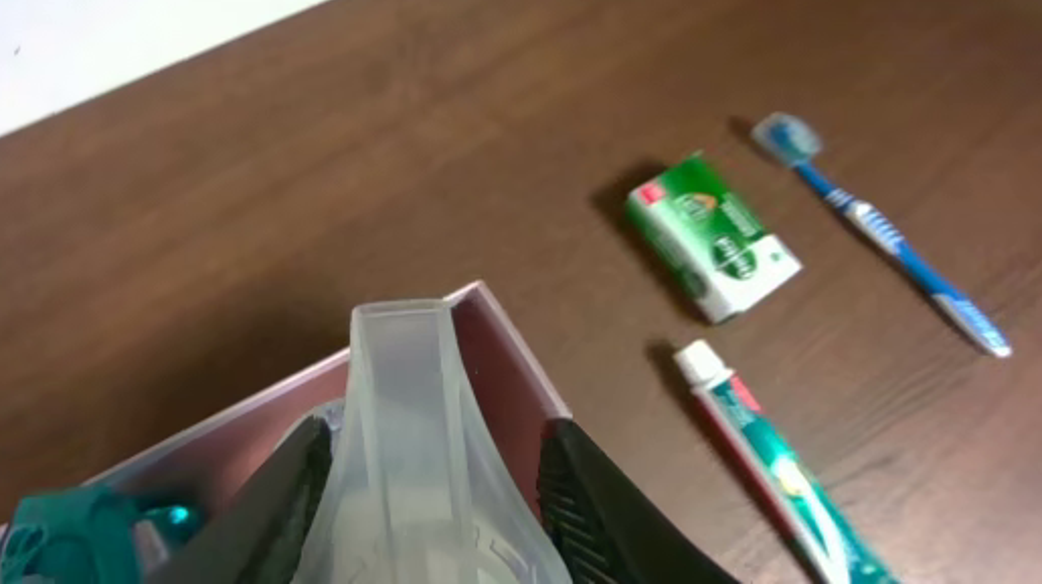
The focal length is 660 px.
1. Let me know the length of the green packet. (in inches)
3.4 inches.
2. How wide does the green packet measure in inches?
I'd estimate 2.2 inches.
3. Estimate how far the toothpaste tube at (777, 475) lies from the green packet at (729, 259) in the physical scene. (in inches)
roughly 4.4 inches
